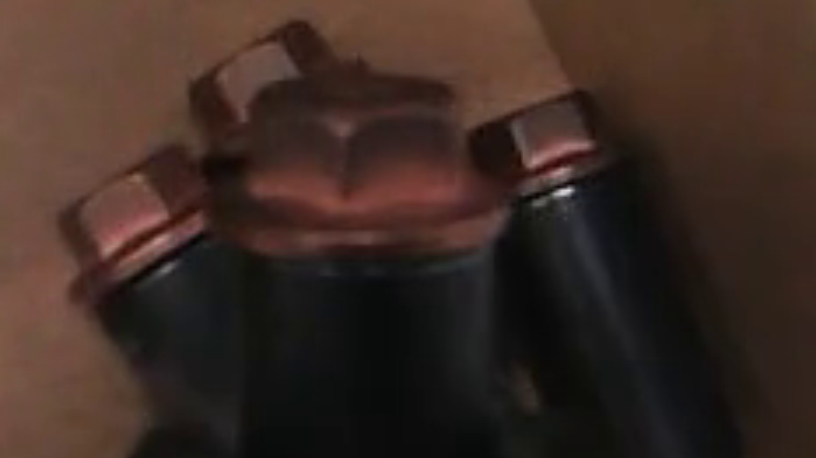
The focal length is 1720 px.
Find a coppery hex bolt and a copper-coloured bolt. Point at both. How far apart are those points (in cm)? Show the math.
Coppery hex bolt: at (541, 145), depth ≈ 18.9 cm
Copper-coloured bolt: at (145, 215), depth ≈ 17.6 cm
Gap in the image plane ≈ 4.2 cm
Depth gap = 18.9 - 17.6 = 1.3 cm
Total distance = sqrt(gap in the image plane^2 + depth gap^2) = sqrt(4.2^2 + 1.3^2) = 4.4 cm
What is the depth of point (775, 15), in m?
0.17
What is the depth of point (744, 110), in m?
0.18
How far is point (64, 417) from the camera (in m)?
0.18
